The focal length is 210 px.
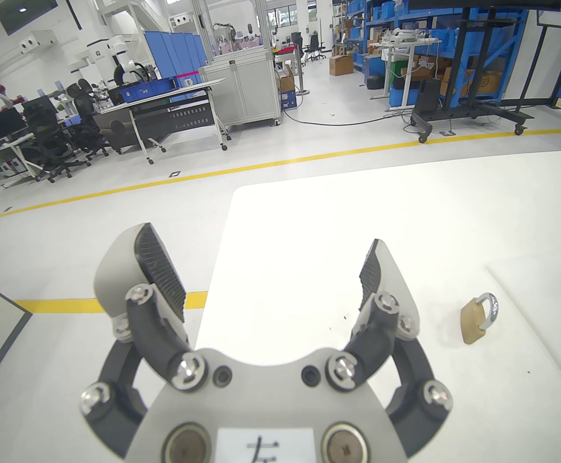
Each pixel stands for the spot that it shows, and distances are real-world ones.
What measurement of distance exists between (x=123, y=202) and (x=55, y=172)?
2316mm

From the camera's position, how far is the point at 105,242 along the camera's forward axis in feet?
5.668

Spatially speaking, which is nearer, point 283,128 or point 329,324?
point 329,324

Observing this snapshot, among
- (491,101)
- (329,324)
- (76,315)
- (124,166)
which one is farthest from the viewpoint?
(124,166)

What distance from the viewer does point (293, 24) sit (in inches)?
222.88

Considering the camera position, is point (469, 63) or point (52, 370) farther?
point (469, 63)

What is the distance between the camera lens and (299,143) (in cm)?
241.1

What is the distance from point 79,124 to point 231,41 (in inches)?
114.60

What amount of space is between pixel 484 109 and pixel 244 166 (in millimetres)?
2500

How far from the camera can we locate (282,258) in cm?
36.0

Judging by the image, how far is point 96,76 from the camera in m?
3.230

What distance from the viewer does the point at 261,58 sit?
249.9 centimetres

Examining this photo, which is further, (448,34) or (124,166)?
(124,166)

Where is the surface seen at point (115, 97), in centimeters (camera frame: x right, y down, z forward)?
(-216.8, -185.3, 274.5)

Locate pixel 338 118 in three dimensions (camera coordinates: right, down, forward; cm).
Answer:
(90.0, -154.4, 280.4)

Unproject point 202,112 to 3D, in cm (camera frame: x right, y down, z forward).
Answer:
(-85.2, -144.5, 250.2)

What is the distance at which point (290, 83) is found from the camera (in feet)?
10.981

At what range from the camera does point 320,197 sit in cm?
45.7

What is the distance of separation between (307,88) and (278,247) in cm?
512.4

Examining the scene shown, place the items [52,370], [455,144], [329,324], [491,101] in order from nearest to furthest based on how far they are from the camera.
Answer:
[329,324]
[52,370]
[455,144]
[491,101]

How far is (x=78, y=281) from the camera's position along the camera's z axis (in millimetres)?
1467

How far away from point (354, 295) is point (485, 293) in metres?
0.143

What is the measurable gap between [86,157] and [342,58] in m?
6.153
